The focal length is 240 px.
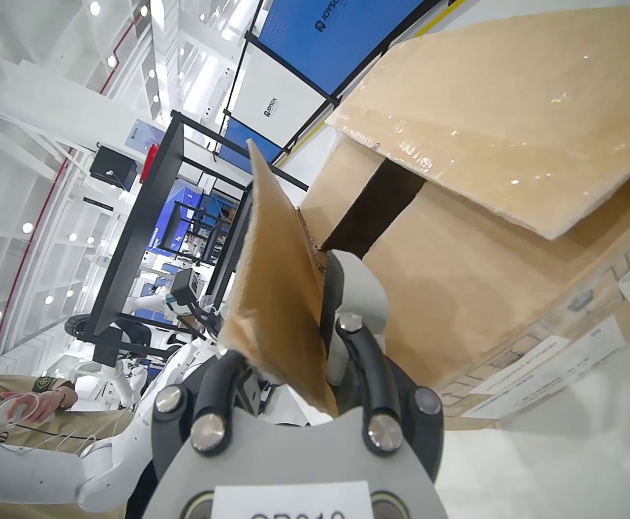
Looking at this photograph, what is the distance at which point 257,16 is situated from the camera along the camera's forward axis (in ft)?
6.427

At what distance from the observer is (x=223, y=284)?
0.864 meters

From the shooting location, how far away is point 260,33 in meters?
2.109

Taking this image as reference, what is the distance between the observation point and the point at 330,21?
185.0cm

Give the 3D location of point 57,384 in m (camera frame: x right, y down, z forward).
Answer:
(-0.751, 0.369, 0.677)

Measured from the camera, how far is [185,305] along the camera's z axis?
41.1cm

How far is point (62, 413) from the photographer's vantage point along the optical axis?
0.648 metres

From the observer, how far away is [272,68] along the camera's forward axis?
2.451m

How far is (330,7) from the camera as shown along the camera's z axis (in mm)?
1752

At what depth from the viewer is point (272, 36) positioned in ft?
6.911

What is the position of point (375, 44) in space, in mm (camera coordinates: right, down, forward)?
(616, -1919, 1947)
